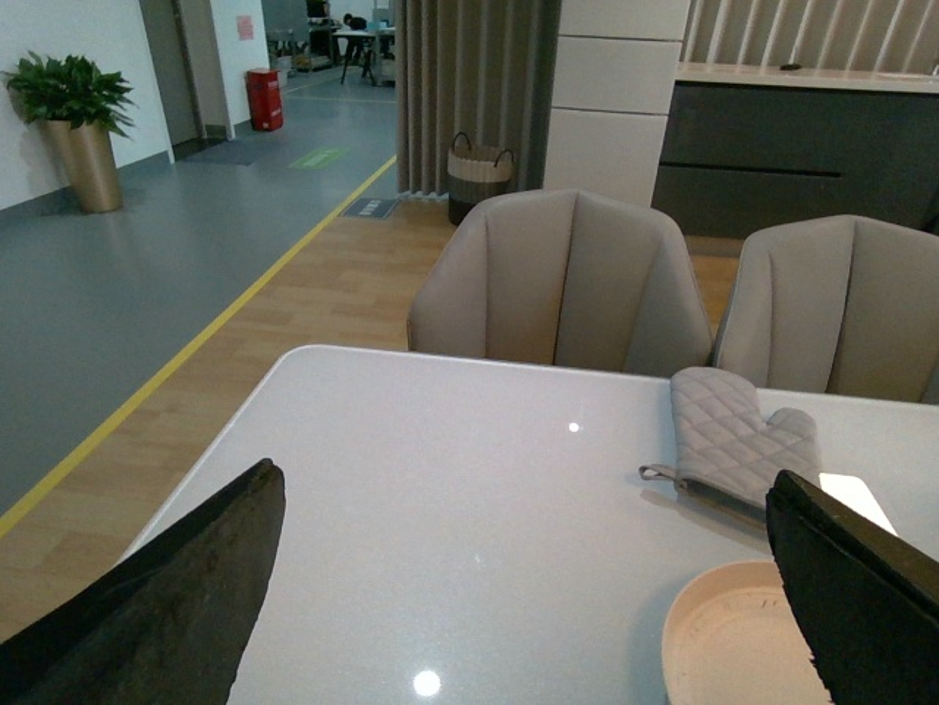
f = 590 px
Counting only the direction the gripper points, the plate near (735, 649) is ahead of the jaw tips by 19.0 centimeters.
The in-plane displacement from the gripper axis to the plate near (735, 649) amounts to 19.1 centimeters to the right and 33.5 centimeters down.
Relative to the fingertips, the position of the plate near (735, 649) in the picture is lower.
